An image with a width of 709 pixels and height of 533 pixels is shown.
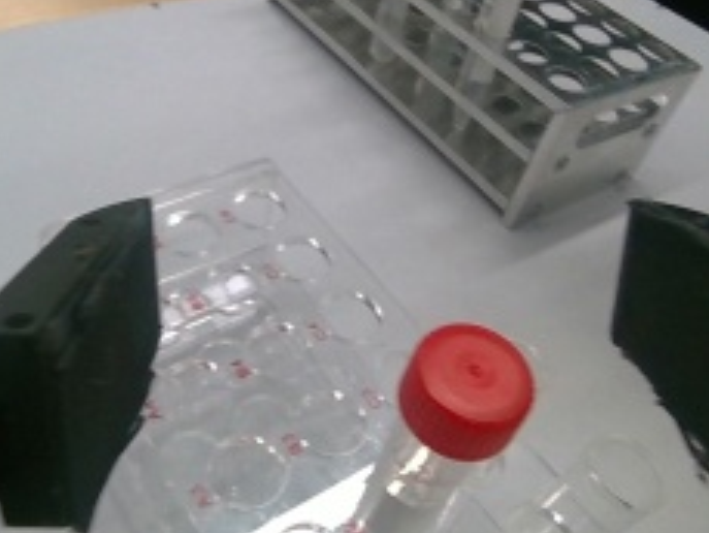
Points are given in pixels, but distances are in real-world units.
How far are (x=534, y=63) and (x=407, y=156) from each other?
84 millimetres

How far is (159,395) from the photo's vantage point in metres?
0.16

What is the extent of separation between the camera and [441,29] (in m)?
0.34

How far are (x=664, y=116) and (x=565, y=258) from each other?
0.10m

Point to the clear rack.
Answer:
(261,373)

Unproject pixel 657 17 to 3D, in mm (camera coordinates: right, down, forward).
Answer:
(247, -203, 550)

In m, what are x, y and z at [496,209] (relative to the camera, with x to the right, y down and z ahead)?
(0.071, -0.029, 0.341)

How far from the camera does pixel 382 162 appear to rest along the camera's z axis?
0.35 meters

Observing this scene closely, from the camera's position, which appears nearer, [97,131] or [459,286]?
[459,286]

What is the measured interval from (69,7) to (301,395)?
1.245ft

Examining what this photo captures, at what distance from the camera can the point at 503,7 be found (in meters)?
0.31

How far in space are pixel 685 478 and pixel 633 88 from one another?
0.544 ft

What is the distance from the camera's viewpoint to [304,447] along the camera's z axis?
0.526 ft

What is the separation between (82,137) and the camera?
0.32 m

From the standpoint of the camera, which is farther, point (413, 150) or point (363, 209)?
point (413, 150)

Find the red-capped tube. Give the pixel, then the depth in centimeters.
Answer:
(438,457), 11.4 centimeters

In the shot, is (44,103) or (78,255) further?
(44,103)

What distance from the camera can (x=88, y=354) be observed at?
0.244 ft

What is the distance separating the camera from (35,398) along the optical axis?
0.07 m
